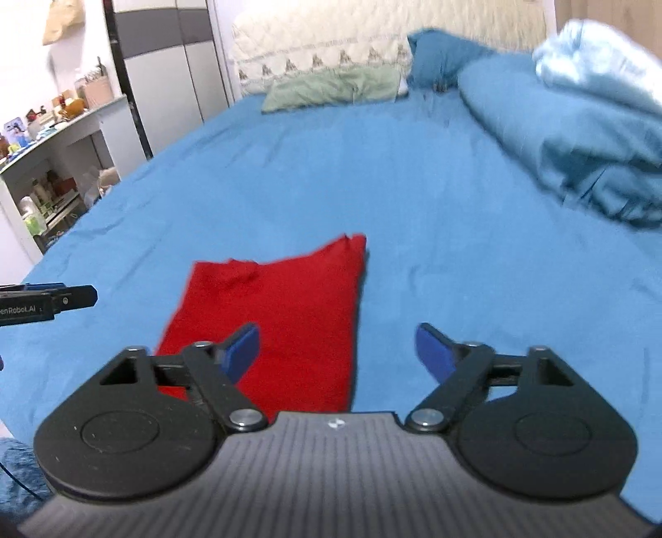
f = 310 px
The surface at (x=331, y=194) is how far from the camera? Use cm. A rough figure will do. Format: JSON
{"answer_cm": 62}
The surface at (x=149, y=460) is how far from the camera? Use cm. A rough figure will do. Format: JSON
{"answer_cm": 4}
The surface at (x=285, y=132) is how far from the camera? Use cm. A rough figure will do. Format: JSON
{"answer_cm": 104}
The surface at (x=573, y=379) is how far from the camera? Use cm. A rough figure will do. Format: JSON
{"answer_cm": 6}
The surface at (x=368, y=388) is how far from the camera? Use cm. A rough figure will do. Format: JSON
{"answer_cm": 29}
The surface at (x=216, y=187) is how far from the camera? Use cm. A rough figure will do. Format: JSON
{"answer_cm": 74}
